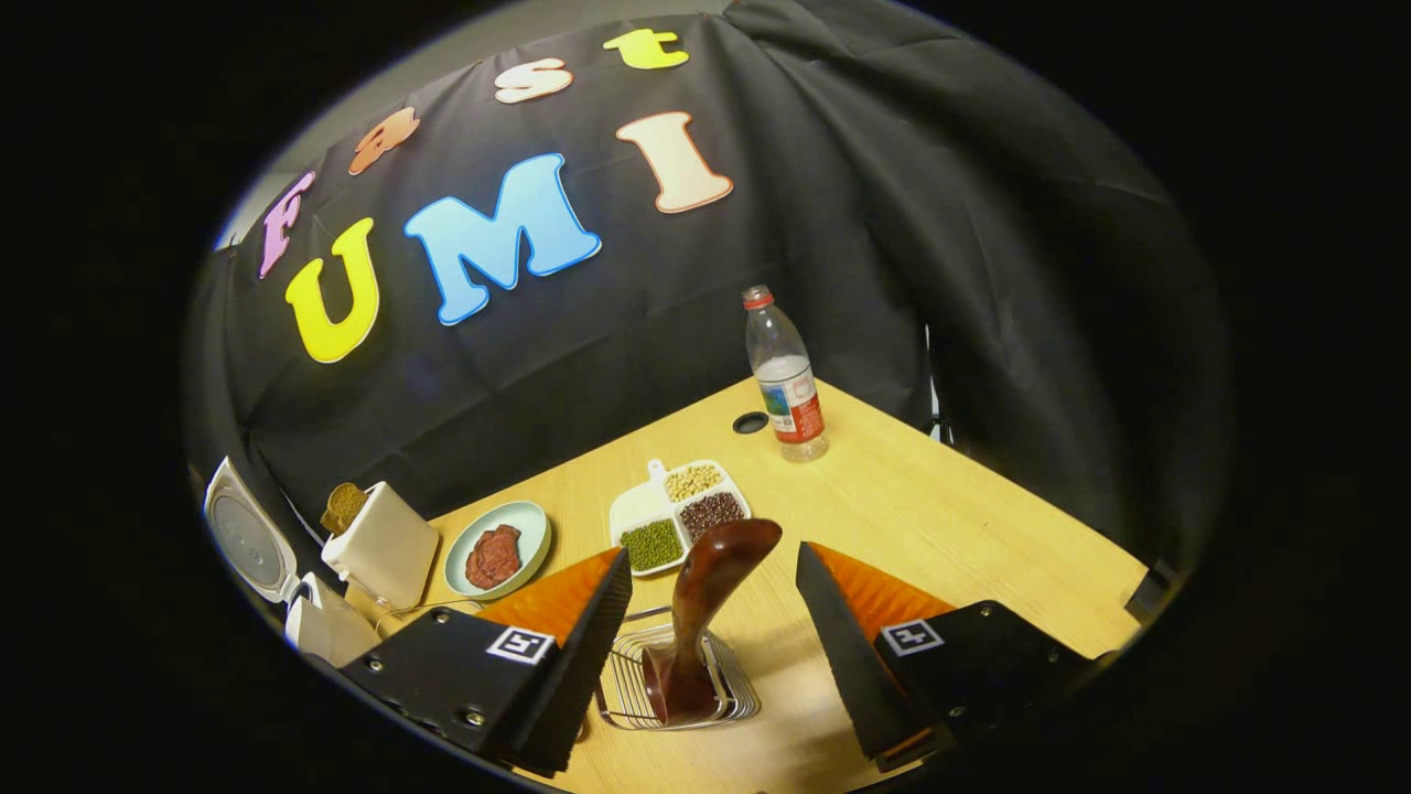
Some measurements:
### Please state where the bottle is relative to the camera as three numbers (x, y, z) in centimeters, using axes x forward, y right, z up.
(34.2, 6.8, 5.6)

